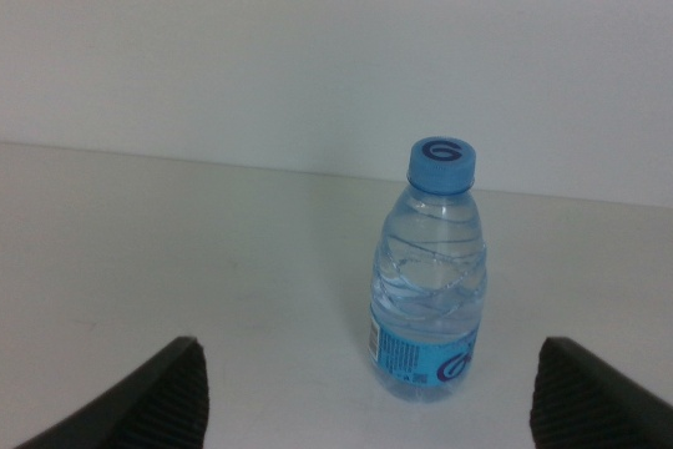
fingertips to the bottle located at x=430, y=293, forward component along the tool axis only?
0.157m.
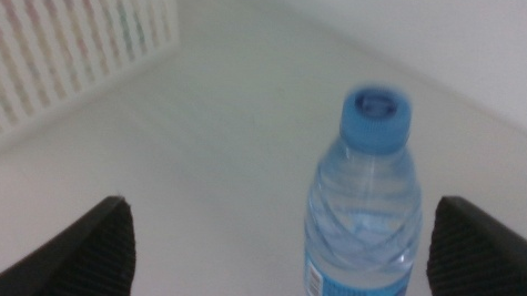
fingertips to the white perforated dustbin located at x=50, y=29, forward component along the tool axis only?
0.311m.
